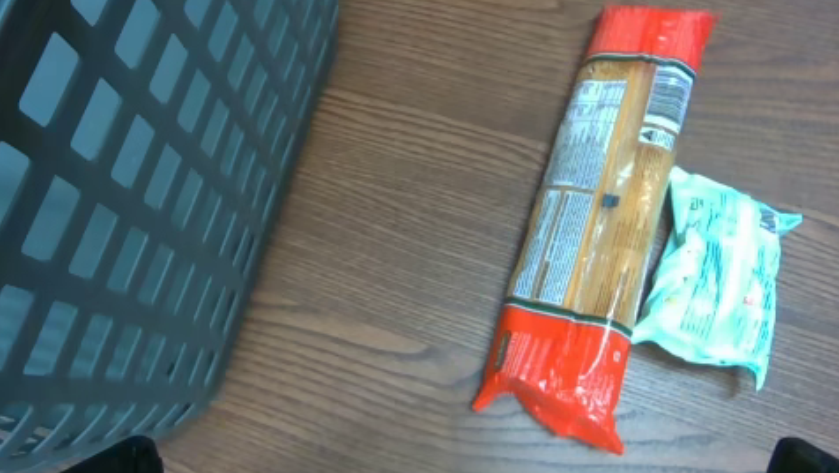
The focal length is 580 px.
> Which side of the long orange-red package would you tap to send it away from the middle of the picture, right or left?
left
> Which side edge of the image does the long orange-red package fail to be nearer to than the teal packet at (707, 318), right or left?
right
